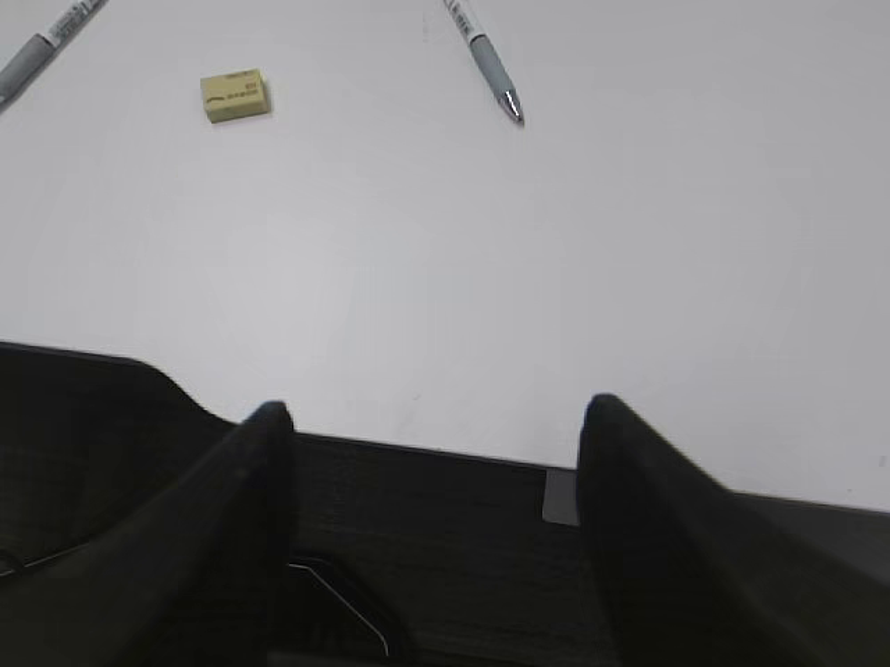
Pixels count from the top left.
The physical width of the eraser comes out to 33 mm.
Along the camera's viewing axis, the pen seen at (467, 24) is 383 mm out.
